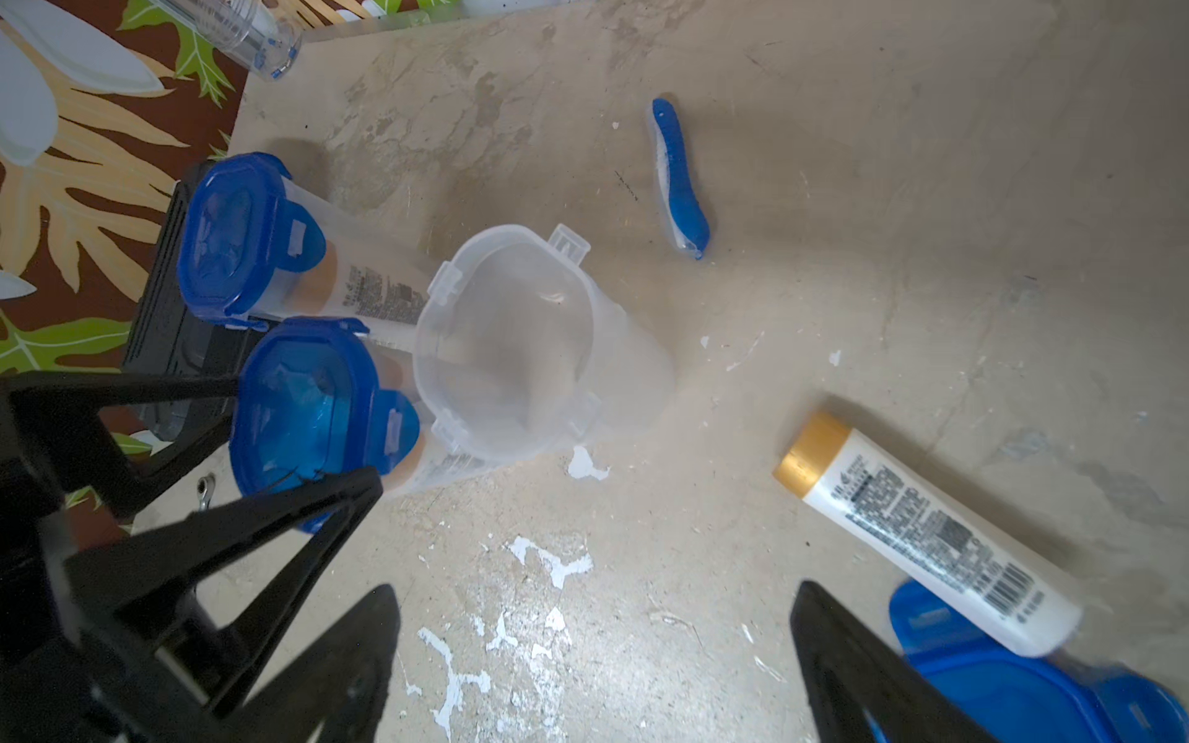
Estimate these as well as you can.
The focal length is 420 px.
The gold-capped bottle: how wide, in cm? 3.8
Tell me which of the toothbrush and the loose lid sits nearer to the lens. loose lid
